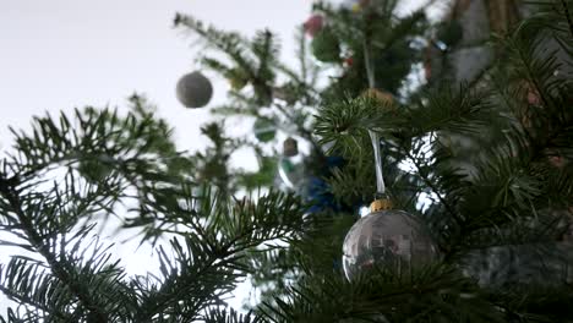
In this image, the depth of the hanging ornament at pixel <386, 241> is roughly 0.63 meters.
To grasp the hanging ornament at pixel <386, 241>, the gripper must open about 0.06 meters.
